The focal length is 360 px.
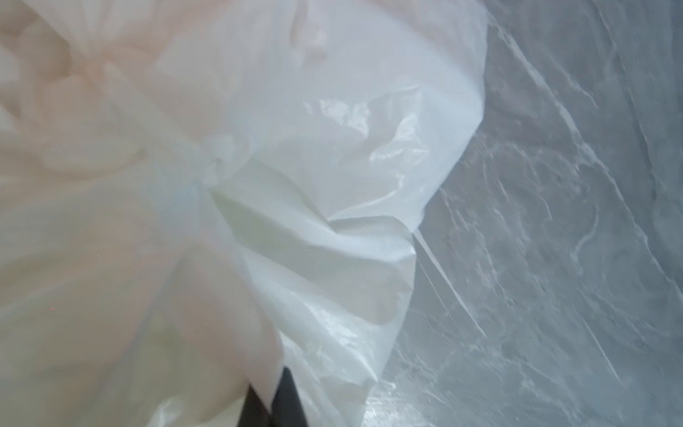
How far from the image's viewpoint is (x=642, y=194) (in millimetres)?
303

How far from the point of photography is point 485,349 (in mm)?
271

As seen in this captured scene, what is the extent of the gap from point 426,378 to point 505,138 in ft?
0.509

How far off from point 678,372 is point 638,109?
194 millimetres

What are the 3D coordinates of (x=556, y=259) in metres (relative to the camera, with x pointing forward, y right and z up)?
(0.283, 0.143, -0.028)

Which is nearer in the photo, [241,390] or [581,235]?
[241,390]

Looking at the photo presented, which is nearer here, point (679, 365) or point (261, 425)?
point (261, 425)

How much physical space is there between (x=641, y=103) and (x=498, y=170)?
0.398 ft

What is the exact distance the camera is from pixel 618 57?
279 millimetres

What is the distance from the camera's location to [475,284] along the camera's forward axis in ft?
0.858

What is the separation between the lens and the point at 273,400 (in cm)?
8.6

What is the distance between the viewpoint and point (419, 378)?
0.838 feet

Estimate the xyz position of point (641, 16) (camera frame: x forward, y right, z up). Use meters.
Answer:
(0.281, 0.201, 0.128)

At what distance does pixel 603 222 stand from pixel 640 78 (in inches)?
3.81

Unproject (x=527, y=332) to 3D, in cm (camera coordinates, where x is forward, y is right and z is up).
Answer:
(28.2, 12.3, -7.5)

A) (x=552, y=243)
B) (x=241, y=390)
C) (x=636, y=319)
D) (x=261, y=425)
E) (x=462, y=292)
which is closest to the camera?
(x=261, y=425)

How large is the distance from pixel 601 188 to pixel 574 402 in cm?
14.5

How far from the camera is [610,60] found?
27.7 centimetres

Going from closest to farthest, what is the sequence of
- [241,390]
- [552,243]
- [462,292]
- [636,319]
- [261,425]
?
[261,425] < [241,390] < [462,292] < [552,243] < [636,319]

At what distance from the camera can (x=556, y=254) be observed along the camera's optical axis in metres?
0.282

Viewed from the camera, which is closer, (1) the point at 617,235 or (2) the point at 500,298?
(2) the point at 500,298

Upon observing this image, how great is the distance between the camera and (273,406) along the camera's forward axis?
0.276 feet

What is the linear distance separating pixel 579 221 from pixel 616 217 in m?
0.032
